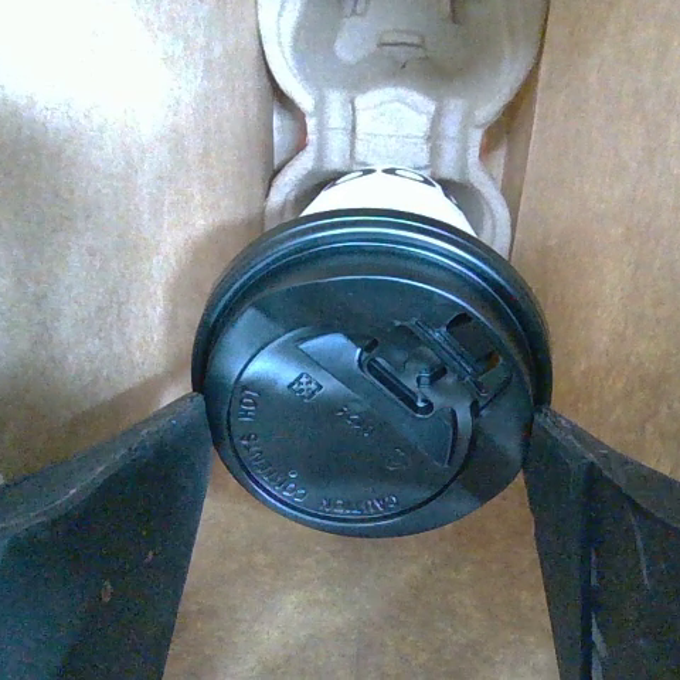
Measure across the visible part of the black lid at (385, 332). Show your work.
True size ≈ 8.1 cm
Edge pixels: (306, 523), (433, 221)
Size in pixels = √((433 - 306)² + (523 - 221)²) = 328 px
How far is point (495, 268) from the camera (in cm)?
13.3
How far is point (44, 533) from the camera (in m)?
0.077
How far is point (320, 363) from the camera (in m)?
0.133
